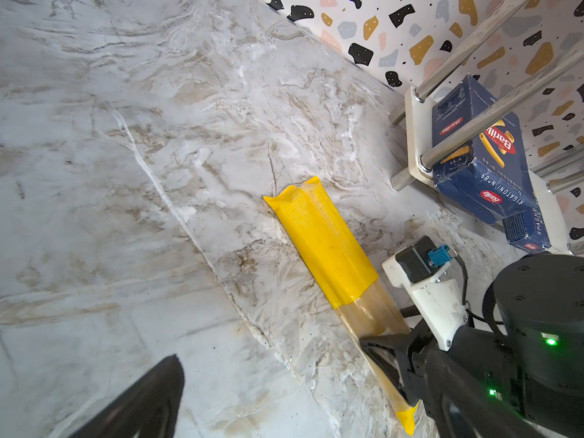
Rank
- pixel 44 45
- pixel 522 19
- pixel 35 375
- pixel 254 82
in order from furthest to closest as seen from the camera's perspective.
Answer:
pixel 522 19 > pixel 254 82 > pixel 44 45 > pixel 35 375

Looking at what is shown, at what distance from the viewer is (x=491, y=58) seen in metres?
0.513

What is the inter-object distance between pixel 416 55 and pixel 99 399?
71.5cm

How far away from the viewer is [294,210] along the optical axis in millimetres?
300

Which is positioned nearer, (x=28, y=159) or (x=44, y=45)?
(x=28, y=159)

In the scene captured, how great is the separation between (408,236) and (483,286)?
0.185 m

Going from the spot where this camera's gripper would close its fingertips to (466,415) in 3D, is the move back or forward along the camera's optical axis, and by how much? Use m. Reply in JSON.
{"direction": "back", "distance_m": 0.026}

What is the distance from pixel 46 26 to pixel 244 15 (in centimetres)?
26.9

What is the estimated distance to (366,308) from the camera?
29.0 centimetres

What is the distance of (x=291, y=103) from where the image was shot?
0.405 meters

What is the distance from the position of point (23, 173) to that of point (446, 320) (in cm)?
40.2

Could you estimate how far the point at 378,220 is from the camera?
38.8 centimetres

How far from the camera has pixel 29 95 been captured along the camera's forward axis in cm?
26.1

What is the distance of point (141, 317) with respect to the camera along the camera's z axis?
0.227m

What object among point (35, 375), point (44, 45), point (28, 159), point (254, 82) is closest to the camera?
point (35, 375)

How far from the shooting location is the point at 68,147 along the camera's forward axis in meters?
0.257

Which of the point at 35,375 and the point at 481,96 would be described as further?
the point at 481,96

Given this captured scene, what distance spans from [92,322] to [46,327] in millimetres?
29

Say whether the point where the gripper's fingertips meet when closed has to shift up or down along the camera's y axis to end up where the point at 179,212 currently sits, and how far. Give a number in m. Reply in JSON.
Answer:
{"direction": "up", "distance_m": 0.060}

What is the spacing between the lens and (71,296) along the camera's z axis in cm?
21.5

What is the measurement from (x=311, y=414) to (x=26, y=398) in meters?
0.233

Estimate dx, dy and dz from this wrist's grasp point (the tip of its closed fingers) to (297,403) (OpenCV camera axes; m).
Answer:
(0.000, 0.124, 0.153)

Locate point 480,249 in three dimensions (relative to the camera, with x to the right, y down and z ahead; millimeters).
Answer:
(380, 58, 471)

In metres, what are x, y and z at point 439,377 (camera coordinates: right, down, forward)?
(0.052, 0.052, 0.081)

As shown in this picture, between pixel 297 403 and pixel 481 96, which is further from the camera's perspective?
pixel 481 96

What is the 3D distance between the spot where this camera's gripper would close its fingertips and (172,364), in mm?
49

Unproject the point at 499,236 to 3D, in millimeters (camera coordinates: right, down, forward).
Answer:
(464, 37, 520)
